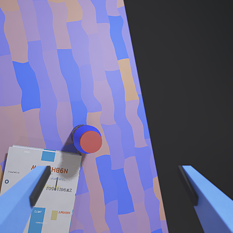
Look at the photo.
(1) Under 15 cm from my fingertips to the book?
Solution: nope
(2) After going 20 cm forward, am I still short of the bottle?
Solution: nope
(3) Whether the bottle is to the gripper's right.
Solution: nope
